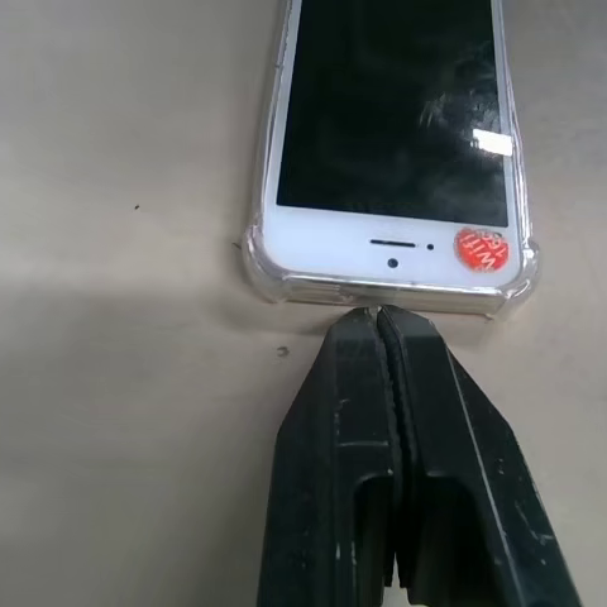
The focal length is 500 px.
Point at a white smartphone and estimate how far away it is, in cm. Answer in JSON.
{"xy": [392, 183], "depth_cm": 10.6}
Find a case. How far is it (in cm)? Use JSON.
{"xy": [277, 283], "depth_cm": 9.8}
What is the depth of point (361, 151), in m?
0.11
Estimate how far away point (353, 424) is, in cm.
6.4
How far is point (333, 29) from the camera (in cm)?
11.5
